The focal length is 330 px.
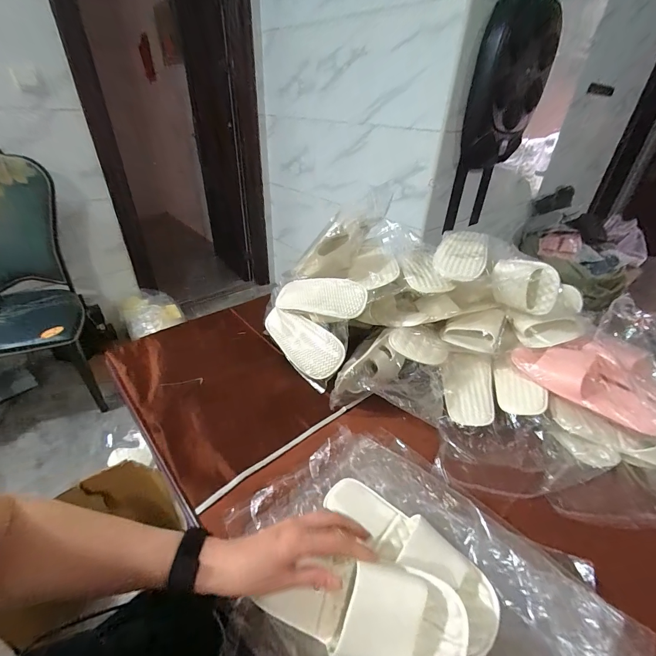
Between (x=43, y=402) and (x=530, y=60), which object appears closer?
(x=530, y=60)

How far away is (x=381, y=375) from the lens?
58.8 centimetres

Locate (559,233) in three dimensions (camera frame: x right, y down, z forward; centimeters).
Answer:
(147.5, -60.0, 209.4)

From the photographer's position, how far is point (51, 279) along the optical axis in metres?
1.655

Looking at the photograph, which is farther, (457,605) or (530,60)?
(530,60)

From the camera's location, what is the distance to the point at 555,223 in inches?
83.34

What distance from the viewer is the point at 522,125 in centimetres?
149.1

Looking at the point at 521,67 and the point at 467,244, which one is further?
the point at 521,67

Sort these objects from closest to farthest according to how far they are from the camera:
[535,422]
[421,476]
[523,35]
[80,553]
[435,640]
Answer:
[80,553] → [435,640] → [421,476] → [535,422] → [523,35]

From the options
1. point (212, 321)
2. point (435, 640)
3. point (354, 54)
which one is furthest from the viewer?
point (354, 54)

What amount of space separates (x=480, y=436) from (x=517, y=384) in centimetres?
13.8

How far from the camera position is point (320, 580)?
323 mm

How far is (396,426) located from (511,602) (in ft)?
0.913

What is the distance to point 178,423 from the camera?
581 mm

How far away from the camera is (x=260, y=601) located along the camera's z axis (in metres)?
0.381

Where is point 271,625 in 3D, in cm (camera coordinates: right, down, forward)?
(-6.2, 32.7, 36.1)

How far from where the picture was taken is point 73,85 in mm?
1592

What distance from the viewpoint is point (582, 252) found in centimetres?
205.5

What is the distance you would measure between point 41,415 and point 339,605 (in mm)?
1902

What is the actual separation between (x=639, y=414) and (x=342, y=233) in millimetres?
582

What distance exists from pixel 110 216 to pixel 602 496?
2352 mm

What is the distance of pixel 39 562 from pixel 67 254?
208.2cm

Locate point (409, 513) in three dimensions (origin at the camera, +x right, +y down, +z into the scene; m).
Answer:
(0.114, 0.261, 0.462)
